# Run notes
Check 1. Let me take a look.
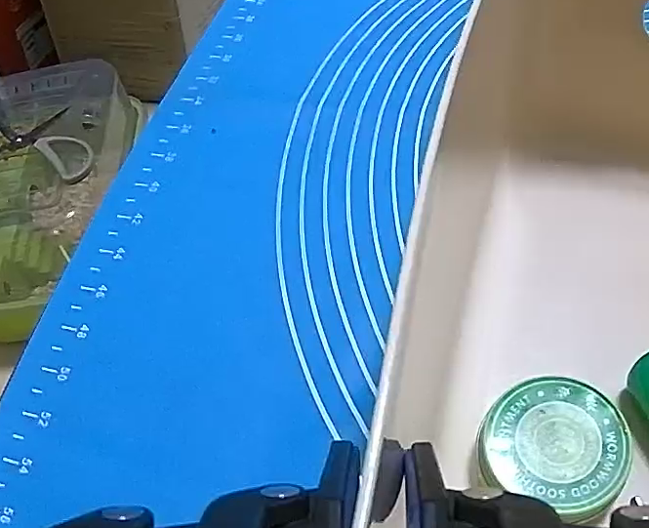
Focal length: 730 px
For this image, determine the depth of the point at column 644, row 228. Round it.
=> Its depth is about 11 inches.
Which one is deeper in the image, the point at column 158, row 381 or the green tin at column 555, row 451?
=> The point at column 158, row 381 sits farther back.
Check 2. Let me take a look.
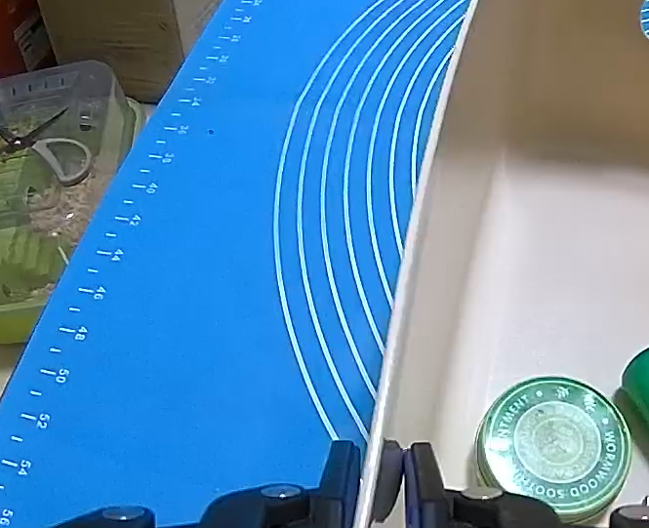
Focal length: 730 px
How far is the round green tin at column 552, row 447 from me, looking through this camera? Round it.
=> 8 inches.
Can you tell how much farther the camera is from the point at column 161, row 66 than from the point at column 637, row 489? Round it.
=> Roughly 31 inches.
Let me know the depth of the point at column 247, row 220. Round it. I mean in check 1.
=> Looks like 12 inches.
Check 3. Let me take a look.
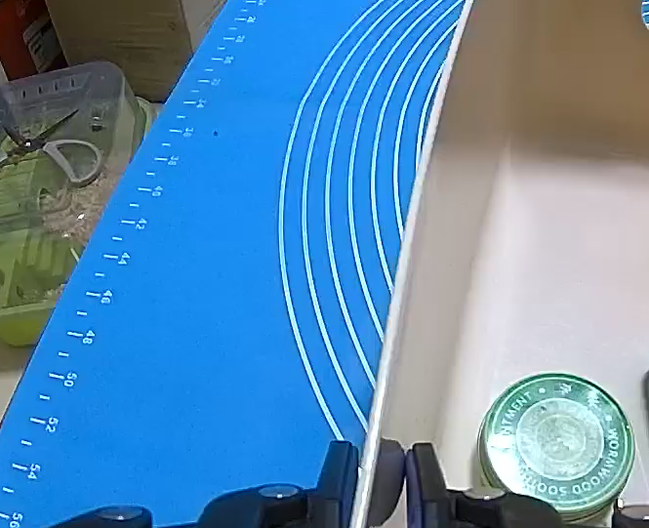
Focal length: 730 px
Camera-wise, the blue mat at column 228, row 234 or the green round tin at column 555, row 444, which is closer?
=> The green round tin is the nearer one.
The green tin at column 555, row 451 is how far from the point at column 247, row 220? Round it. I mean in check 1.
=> My estimate is 6 inches.
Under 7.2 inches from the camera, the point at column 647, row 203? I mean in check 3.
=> no
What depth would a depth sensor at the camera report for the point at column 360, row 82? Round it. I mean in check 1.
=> Close to 14 inches.
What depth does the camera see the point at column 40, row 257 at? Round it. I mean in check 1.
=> Estimated at 29 inches.
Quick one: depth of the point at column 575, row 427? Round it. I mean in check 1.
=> 8 inches, roughly.
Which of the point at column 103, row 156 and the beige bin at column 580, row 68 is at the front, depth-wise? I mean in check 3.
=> The closer one is the beige bin at column 580, row 68.
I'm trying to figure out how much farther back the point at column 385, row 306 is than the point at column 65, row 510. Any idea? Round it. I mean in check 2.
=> By about 2 inches.
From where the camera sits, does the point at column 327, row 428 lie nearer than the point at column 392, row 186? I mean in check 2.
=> yes
